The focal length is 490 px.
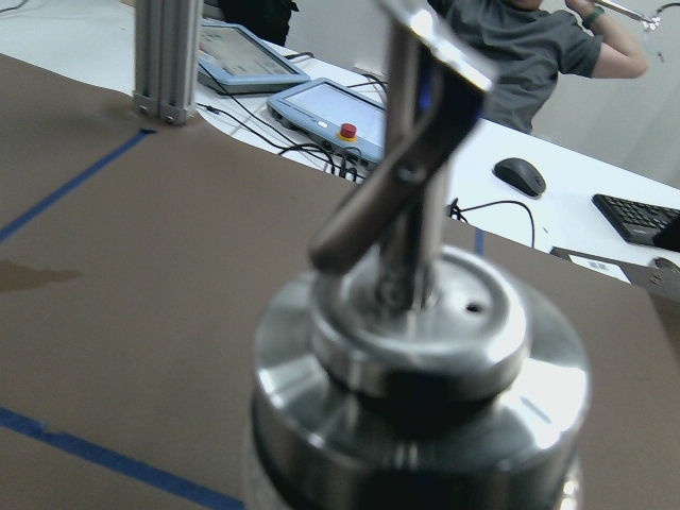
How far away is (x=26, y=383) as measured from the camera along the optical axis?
0.30 m

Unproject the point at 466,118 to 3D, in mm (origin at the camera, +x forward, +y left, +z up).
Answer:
(105, -27, 29)

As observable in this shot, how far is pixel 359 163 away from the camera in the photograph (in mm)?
814

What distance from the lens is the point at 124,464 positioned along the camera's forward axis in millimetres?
283

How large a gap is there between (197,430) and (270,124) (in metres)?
0.65

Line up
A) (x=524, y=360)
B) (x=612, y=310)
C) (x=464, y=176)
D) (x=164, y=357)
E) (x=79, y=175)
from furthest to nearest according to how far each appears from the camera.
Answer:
(x=464, y=176) → (x=612, y=310) → (x=79, y=175) → (x=164, y=357) → (x=524, y=360)

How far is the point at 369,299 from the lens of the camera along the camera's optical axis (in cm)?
12.8

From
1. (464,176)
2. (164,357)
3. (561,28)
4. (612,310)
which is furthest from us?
(561,28)

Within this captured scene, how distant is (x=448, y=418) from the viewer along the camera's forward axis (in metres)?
0.11

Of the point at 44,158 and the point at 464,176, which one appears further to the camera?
the point at 464,176

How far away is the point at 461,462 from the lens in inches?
4.21

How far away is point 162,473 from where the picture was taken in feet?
0.94

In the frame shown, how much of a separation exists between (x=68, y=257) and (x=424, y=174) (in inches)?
14.38

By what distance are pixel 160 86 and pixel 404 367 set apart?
0.54 metres

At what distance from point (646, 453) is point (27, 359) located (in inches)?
18.33

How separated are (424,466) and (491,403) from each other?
22mm

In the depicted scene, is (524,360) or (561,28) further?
(561,28)

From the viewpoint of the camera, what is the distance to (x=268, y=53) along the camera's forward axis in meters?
1.07

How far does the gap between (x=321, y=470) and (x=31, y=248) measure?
14.46 inches

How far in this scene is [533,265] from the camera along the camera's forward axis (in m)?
0.56

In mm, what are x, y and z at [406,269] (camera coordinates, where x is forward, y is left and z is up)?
(123, -16, -4)

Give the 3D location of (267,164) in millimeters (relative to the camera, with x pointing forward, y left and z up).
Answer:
(576, 87, 105)

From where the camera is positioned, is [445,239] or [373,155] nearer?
[445,239]
